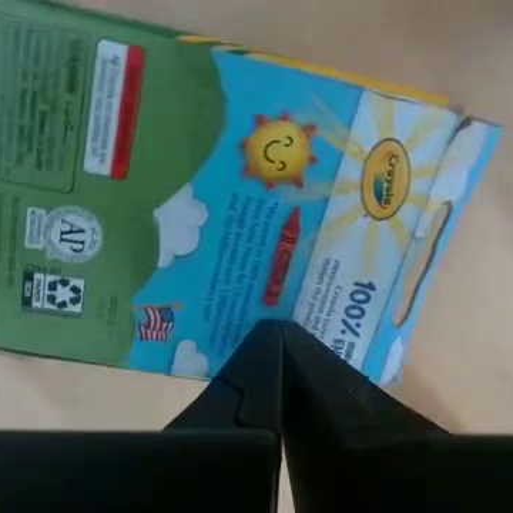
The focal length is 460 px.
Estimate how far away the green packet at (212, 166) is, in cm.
10.3
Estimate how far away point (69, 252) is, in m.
0.102
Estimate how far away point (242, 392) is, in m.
0.069
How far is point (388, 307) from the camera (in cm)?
11.1
